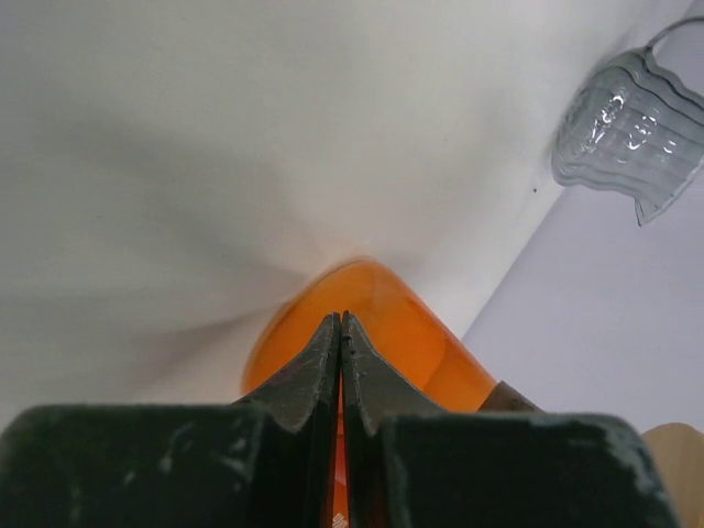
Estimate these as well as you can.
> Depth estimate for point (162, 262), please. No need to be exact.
4 inches
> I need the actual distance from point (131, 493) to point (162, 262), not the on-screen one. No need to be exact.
3 inches
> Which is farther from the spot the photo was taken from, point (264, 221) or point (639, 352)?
point (639, 352)
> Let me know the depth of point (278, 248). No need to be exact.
5 inches
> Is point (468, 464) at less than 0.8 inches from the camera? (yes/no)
no
